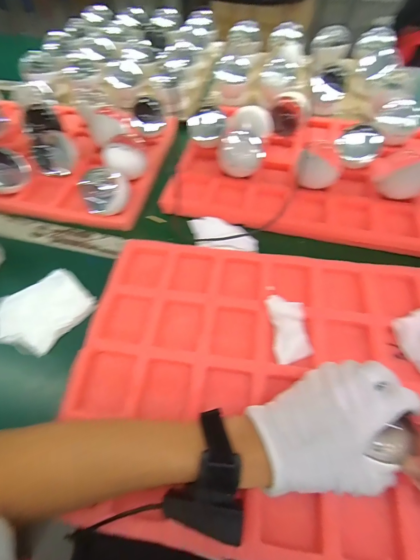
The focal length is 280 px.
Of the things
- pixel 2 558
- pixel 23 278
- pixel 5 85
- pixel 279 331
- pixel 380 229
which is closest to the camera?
pixel 2 558

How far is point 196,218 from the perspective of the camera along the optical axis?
0.47 meters

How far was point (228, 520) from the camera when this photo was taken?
9.29 inches

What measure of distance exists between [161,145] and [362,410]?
588 millimetres

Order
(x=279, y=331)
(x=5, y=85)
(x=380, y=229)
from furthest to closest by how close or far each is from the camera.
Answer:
(x=5, y=85) > (x=380, y=229) > (x=279, y=331)

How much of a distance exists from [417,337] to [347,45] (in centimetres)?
73.7

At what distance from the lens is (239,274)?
38.9cm

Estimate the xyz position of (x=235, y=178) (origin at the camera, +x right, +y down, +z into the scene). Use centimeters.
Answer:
(4.7, -18.5, 50.2)

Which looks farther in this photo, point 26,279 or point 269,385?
point 26,279

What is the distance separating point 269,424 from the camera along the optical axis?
0.24 m

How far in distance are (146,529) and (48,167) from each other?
57.0 centimetres

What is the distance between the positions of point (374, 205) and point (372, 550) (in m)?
0.44

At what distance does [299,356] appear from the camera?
0.33 metres

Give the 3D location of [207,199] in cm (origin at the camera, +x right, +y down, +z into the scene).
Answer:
(-0.4, -14.1, 48.3)

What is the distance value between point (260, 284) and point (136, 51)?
642 mm

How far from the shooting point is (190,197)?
487mm

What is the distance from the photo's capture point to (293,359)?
13.10 inches

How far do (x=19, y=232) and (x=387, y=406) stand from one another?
560mm

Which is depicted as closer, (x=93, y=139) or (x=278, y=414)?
(x=278, y=414)

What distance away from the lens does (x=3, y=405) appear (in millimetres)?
498

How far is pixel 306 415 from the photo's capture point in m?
0.23

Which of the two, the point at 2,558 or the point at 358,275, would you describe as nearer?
the point at 2,558

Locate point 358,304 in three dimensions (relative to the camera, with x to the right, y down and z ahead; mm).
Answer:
(191, 32, 356)
